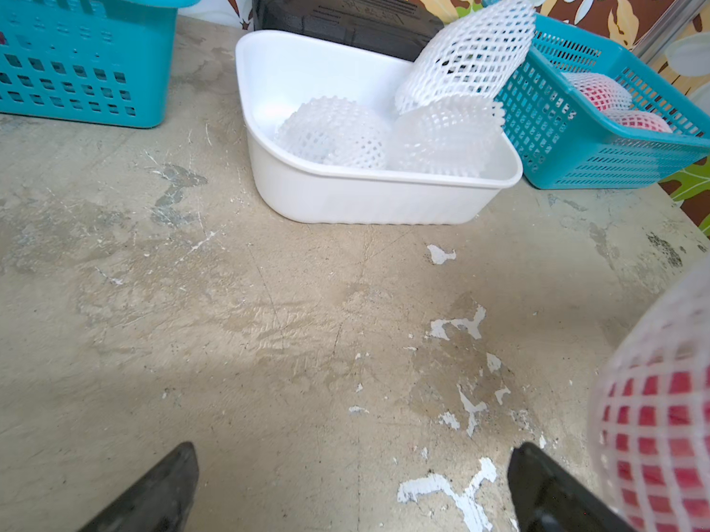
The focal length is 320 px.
How far would the fingers have to move in a straight line to touch the teal basket at pixel (578, 151)?
39.9cm.
